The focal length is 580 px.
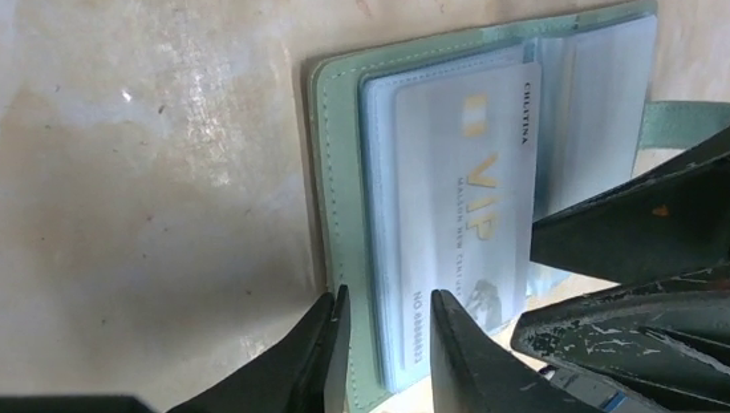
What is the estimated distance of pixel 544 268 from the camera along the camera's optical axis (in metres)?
0.204

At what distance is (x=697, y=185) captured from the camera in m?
0.163

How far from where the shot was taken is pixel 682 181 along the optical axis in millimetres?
164

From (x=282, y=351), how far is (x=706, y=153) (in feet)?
0.445

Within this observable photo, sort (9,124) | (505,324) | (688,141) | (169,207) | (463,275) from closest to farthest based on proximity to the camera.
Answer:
(9,124)
(169,207)
(463,275)
(505,324)
(688,141)

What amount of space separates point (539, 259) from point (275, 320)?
96 millimetres

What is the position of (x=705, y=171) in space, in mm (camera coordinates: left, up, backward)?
(-98, 10, -160)

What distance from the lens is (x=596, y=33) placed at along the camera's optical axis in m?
0.189

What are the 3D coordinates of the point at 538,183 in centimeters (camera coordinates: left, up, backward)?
(-5.8, 0.7, -19.1)

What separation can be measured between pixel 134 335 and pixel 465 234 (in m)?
0.093

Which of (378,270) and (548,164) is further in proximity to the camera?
(548,164)

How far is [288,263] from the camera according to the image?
0.144m

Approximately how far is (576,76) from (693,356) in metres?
0.095

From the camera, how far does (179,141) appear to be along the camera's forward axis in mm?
117

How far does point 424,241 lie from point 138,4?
9.1 centimetres

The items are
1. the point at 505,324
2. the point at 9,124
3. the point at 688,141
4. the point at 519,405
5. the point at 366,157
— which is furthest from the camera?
the point at 688,141

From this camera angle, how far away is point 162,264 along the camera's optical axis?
0.122m

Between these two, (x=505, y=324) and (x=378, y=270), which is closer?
(x=378, y=270)

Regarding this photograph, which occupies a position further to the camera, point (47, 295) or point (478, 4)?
point (478, 4)

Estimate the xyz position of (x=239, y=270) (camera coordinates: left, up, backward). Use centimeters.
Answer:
(2.9, -1.5, -13.5)

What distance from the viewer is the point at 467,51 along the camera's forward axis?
0.156 meters

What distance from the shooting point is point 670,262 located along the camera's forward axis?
18.1cm

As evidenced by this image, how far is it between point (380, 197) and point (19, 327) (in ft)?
0.268
